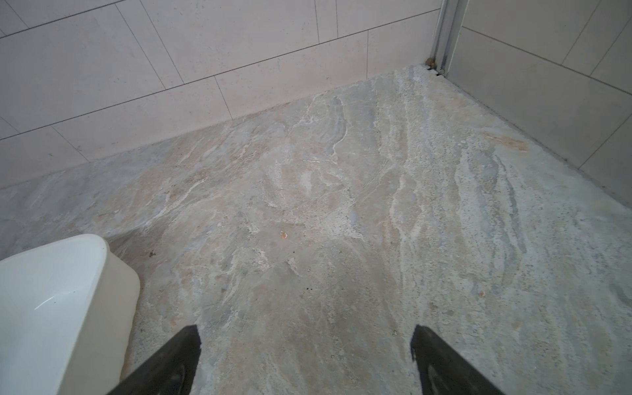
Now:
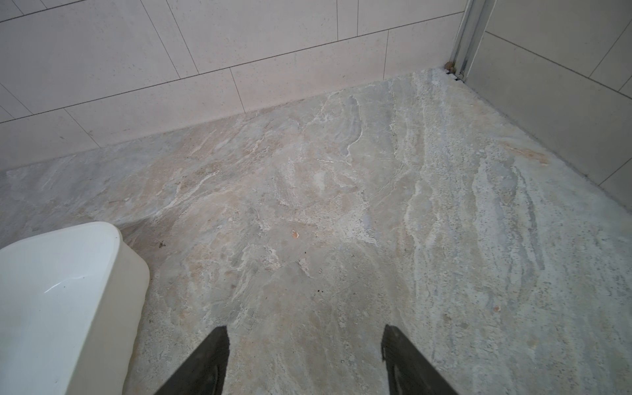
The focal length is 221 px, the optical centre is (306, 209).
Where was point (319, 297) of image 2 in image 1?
[308, 294]
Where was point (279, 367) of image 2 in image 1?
[270, 367]
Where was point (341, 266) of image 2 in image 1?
[329, 263]
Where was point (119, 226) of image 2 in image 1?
[109, 238]
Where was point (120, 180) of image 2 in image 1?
[109, 193]
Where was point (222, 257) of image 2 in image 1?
[212, 262]
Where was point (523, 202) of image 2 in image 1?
[504, 189]
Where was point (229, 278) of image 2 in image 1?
[219, 282]
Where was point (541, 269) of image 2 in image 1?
[523, 252]
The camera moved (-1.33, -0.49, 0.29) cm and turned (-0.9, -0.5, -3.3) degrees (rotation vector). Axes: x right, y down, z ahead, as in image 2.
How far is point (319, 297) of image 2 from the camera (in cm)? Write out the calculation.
Match in image 1: (308, 294)
Lens distortion: small, but non-square pixels can throw off triangulation
Depth by eye ≈ 22.0 cm
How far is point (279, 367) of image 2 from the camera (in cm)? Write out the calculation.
Match in image 1: (270, 367)
Lens distortion: small, but non-square pixels can throw off triangulation
Depth by eye ≈ 19.1 cm
